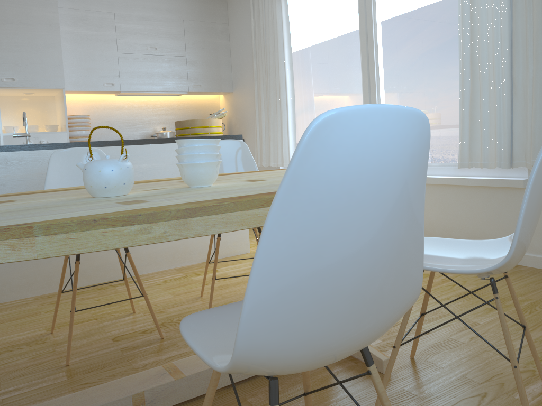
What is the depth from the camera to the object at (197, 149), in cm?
155.7
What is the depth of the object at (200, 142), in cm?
155.4
